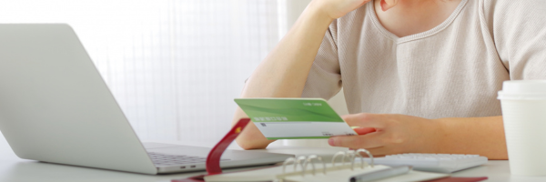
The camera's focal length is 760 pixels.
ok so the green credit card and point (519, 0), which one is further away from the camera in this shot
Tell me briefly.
Point (519, 0) is the farther one.
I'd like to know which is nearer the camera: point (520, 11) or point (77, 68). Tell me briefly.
Point (77, 68), it seems.
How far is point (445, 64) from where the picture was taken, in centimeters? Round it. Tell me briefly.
It's 98 cm away.
